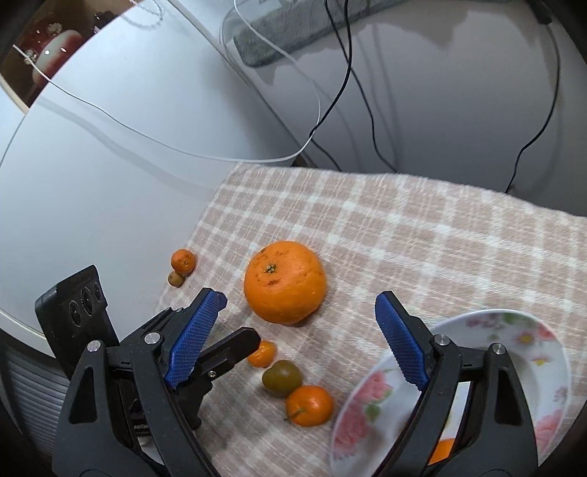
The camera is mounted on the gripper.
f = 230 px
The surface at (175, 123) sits 312 millimetres from the camera.
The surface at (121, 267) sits 295 millimetres from the camera.
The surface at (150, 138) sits 289 millimetres from the camera.
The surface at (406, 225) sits 189 millimetres from the camera.
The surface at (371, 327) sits 165 millimetres from the camera.
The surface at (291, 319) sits 176 millimetres from the camera.
